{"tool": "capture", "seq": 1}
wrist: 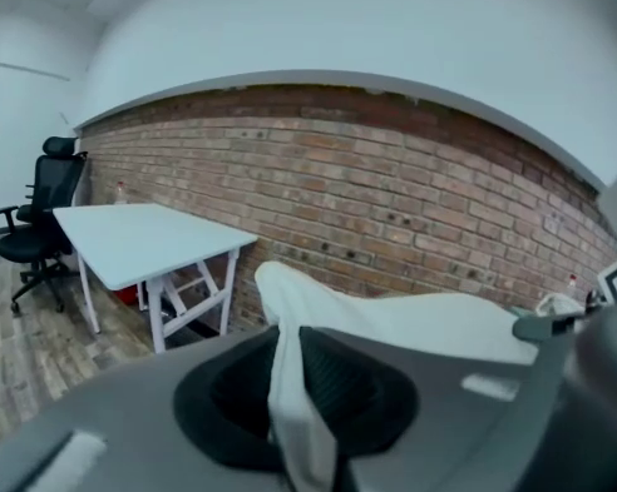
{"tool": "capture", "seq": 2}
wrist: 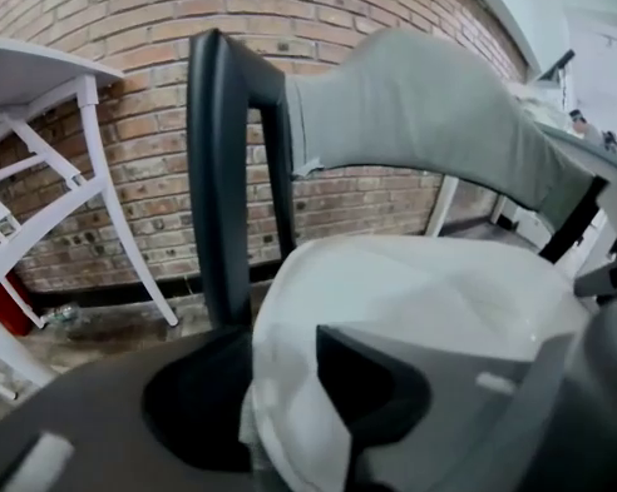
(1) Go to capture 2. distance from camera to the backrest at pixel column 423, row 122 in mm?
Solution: 271 mm.
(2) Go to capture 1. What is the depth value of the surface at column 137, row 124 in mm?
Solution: 909 mm.
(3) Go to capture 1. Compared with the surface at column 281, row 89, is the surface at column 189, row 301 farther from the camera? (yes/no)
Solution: Yes.
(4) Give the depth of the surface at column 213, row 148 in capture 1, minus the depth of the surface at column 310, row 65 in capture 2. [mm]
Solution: 410 mm.
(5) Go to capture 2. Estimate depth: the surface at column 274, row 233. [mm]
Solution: 666 mm.
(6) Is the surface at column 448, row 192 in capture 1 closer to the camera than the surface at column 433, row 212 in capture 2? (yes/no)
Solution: Yes.
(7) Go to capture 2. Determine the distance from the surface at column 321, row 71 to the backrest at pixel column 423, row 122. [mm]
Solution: 348 mm.
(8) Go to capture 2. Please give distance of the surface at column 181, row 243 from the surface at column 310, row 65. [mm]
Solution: 678 mm.
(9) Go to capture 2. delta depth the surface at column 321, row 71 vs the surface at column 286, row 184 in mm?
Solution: 215 mm.
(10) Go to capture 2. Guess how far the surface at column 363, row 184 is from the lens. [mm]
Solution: 691 mm.
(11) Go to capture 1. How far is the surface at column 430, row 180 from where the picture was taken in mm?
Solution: 637 mm.
